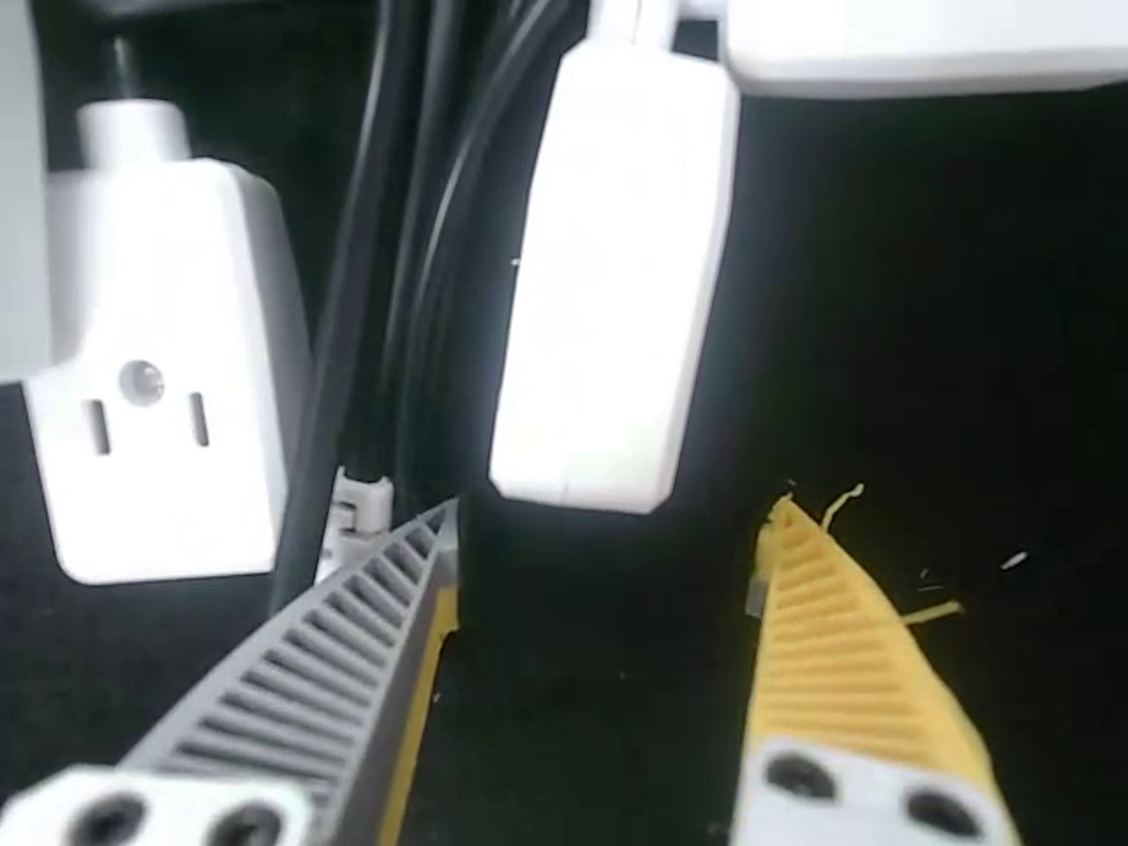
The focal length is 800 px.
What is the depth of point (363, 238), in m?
0.10
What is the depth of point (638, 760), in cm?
13.5
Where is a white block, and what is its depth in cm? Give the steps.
Pixel: (608, 284)
Edges: (523, 238), (718, 270)
Apparent size = sqrt((718 - 523)^2 + (270 - 238)^2) = 198 px
Actual size ≈ 2.0 cm
Distance from the camera = focal length * actual size / apparent size = 800 * 2.0 / 198 = 8.1 cm
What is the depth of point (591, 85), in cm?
8.0
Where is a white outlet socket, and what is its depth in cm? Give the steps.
Pixel: (150, 390)
Edges: (144, 578), (191, 160)
Apparent size = sqrt((191 - 144)^2 + (578 - 160)^2) = 421 px
Actual size ≈ 5.0 cm
Distance from the camera = focal length * actual size / apparent size = 800 * 5.0 / 421 = 9.5 cm
